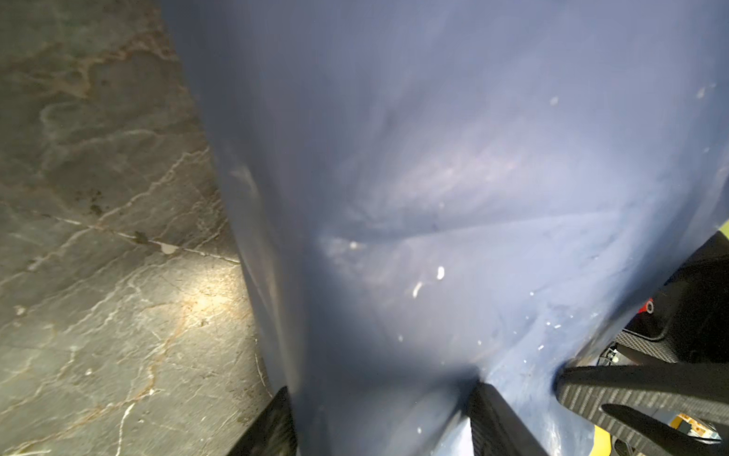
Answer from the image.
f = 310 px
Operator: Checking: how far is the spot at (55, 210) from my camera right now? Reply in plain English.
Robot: Its depth is about 0.085 m.
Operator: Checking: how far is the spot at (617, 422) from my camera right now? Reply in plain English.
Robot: Its depth is about 0.102 m.
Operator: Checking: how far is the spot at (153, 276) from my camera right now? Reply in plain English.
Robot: Its depth is about 0.103 m.
